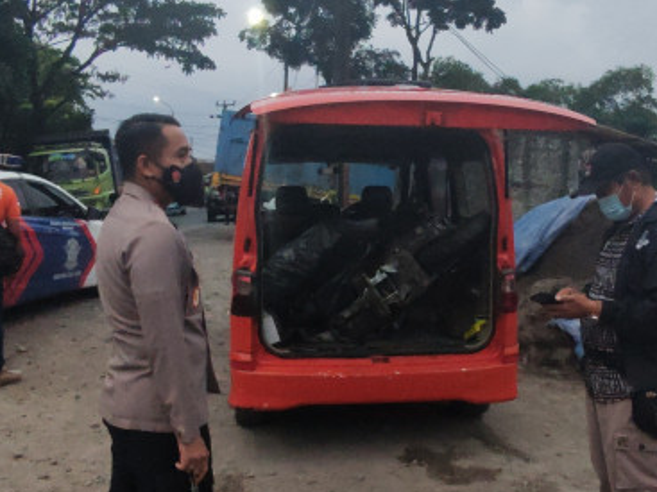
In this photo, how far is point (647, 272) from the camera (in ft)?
8.46

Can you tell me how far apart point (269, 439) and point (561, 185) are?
17572mm

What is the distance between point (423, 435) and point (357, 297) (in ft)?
3.12

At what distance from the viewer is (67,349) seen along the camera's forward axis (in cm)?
636

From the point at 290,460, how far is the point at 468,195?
6.93 feet

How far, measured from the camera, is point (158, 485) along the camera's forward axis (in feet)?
7.37

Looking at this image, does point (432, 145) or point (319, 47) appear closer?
point (432, 145)

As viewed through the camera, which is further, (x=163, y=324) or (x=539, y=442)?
(x=539, y=442)

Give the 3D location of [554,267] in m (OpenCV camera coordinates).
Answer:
(2.34, 0.22, 7.66)

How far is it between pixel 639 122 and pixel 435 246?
29533mm

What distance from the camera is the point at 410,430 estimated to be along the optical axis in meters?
4.75

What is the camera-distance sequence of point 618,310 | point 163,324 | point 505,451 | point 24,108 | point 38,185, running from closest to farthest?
point 163,324 < point 618,310 < point 505,451 < point 38,185 < point 24,108

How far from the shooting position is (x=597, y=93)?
114 feet

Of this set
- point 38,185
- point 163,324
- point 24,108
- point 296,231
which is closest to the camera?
point 163,324

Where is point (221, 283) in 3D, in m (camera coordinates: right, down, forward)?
(-1.34, 0.48, 9.67)

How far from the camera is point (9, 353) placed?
244 inches

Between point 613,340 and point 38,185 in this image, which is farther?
point 38,185

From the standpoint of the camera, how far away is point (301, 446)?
14.7ft

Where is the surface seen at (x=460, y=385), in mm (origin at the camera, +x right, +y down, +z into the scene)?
(760, 796, 4244)

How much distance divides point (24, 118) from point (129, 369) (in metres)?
23.9

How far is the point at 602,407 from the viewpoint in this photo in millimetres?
2786

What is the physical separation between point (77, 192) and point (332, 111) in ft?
44.2

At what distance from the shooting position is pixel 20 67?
20.5m
